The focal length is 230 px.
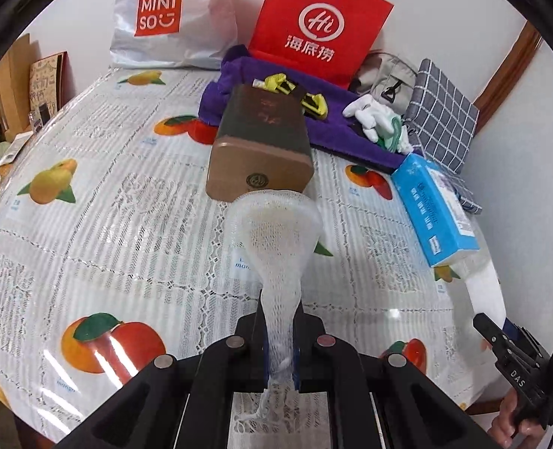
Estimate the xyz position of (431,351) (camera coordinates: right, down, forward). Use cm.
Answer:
(17.1, 13.6, 18.1)

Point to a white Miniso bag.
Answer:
(162,19)

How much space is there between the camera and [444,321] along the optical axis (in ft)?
0.689

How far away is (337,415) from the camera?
0.040m

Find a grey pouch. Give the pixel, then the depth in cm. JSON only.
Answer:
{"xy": [390, 79], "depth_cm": 40.1}

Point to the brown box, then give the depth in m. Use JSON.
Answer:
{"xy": [261, 143], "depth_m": 0.163}

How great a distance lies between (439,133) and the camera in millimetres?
414

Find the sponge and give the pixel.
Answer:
(486, 296)

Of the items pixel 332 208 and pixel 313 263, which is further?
pixel 332 208

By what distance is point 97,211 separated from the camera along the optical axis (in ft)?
0.499

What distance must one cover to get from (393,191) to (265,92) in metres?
0.228

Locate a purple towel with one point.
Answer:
[342,124]

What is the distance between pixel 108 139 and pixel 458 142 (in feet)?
2.339

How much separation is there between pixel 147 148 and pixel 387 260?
0.284 metres

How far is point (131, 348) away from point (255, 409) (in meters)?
0.091

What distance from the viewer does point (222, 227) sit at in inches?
7.34

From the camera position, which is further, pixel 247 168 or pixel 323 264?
pixel 323 264

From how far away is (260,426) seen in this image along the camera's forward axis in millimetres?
109

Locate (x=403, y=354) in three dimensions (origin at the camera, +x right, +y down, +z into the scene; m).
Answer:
(0.122, 0.122, 0.171)

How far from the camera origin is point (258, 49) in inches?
14.19

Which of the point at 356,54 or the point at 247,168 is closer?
the point at 247,168

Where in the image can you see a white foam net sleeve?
(278, 229)

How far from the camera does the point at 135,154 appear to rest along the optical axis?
0.197m
